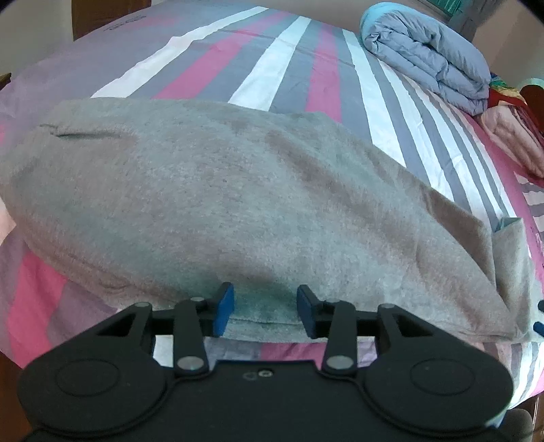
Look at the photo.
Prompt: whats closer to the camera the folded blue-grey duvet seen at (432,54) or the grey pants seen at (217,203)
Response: the grey pants

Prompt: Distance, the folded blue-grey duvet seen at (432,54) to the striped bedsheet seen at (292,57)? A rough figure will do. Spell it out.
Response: fifty-nine centimetres

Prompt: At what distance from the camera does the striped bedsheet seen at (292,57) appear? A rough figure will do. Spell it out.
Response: forty-three centimetres

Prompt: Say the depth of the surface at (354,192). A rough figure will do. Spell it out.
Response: twenty-three centimetres

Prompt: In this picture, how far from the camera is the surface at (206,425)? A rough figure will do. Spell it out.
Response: four centimetres

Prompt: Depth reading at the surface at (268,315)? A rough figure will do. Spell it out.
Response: sixteen centimetres

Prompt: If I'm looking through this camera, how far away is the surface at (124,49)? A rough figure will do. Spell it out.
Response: thirty-five centimetres

